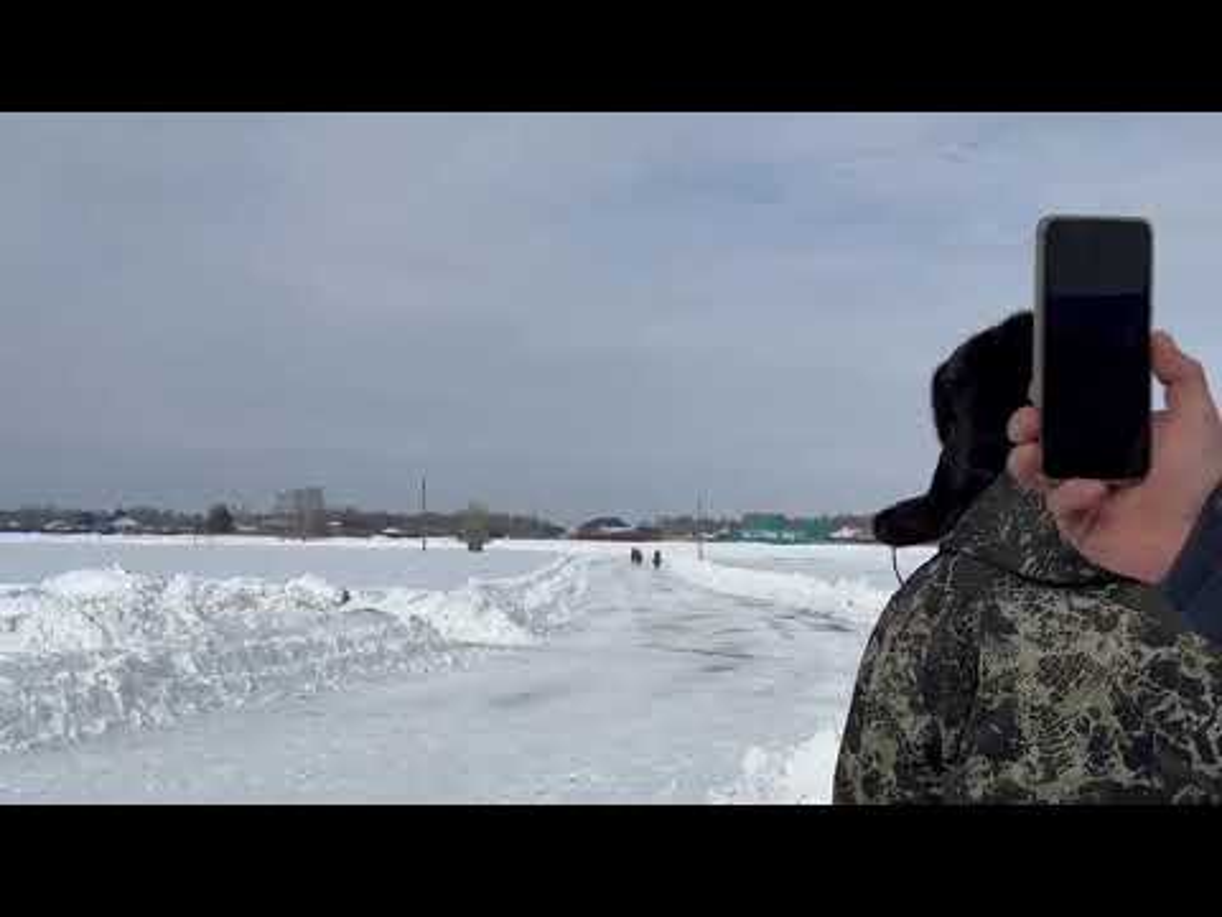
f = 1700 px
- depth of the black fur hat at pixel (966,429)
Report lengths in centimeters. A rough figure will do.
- Its depth is about 209 cm.
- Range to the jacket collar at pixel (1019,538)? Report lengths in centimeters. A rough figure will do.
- Depth: 194 cm.
